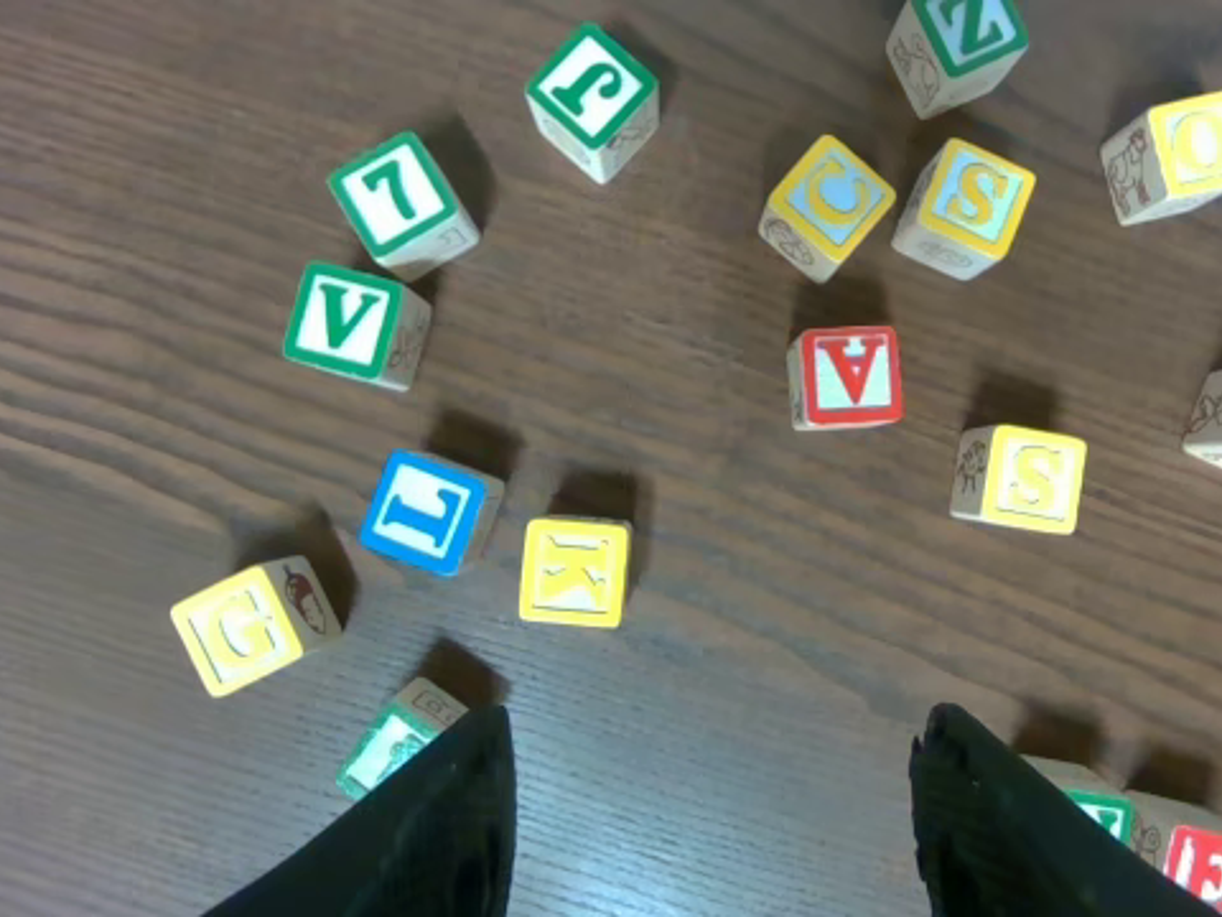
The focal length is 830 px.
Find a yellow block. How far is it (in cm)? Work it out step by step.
Pixel: (576, 556)
Opposite edges: (522, 567), (623, 576)
Span in the image = sqrt((623 - 522)^2 + (576 - 567)^2) = 101 px
Actual span: about 3.0 cm
Depth = focal length * actual span / span in the image = 830 * 3.0 / 101 = 24.7 cm
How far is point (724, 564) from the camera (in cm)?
27.7
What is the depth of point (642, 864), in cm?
27.4
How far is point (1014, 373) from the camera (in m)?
0.283
